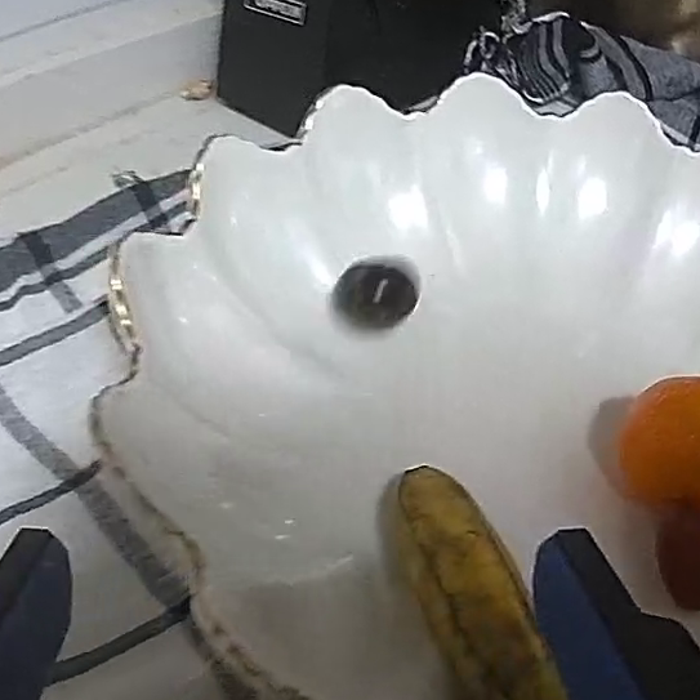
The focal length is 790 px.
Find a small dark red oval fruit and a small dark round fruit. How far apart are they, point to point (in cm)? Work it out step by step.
Small dark red oval fruit: at (689, 562), depth ≈ 20.7 cm
Small dark round fruit: at (377, 294), depth ≈ 29.6 cm
Difference in the image plane ≈ 11.9 cm
Depth difference = 29.6 − 20.7 = 8.9 cm
Distance = √(difference in the image plane² + depth difference²) = √(11.9² + 8.9²) = 14.9 cm
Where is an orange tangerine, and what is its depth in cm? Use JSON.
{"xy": [689, 446], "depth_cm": 21.2}
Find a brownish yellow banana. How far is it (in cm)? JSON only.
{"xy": [486, 607], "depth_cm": 17.3}
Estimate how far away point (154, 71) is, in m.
0.44
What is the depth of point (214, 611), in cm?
14.5
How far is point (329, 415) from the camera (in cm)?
26.2
